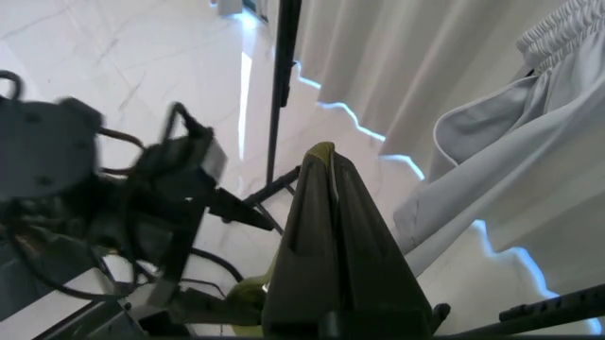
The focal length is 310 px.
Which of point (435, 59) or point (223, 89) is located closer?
point (435, 59)

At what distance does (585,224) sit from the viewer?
0.904m

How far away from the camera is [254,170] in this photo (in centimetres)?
124.2

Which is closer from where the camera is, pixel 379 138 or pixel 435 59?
pixel 435 59

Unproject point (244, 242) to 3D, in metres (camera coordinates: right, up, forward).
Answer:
(-0.193, -0.253, 1.059)

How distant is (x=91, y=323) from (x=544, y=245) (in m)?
1.314

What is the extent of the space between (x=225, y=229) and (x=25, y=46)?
1.358 meters

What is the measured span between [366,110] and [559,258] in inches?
35.50

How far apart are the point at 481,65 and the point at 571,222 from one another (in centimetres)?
56.3

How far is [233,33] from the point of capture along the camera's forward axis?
176.7 cm

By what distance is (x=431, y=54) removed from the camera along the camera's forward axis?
3.418 ft

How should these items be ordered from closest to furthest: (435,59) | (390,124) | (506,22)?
(506,22) → (435,59) → (390,124)

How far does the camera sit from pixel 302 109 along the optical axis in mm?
1491

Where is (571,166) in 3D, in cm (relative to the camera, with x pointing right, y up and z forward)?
(78.2, 0.8, 86.0)

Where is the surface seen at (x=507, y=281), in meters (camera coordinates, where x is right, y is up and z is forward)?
(0.767, -0.416, 1.107)

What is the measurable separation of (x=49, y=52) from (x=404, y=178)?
1.759 metres

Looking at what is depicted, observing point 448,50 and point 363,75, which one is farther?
point 363,75

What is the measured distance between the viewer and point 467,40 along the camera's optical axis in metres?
0.941

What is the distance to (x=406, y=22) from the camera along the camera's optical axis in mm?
1068

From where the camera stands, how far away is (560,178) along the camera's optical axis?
898 millimetres

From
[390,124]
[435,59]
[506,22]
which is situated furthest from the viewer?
[390,124]

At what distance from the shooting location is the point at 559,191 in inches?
35.86

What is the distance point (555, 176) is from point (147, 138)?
4.745 feet
